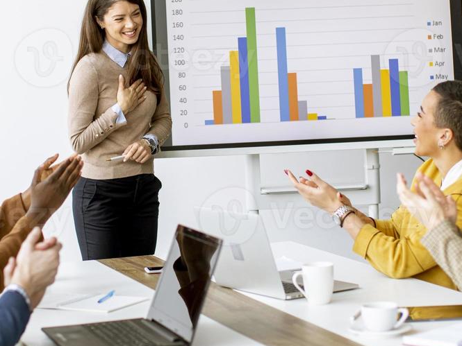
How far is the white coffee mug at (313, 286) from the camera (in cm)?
205.7
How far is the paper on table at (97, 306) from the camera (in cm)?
215.0
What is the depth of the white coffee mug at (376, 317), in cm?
177.8
